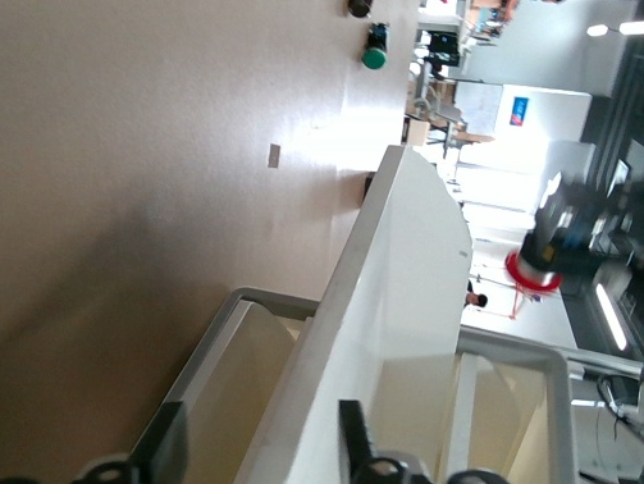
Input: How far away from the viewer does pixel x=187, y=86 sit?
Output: 33.0 cm.
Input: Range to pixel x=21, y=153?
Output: 20.9 cm.
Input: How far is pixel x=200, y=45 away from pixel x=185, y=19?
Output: 2.6 cm.
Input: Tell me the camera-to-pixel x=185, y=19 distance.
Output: 31.3 cm.
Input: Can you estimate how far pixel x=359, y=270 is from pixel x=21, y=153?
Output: 17.0 cm.
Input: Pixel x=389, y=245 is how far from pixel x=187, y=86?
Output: 17.4 cm.
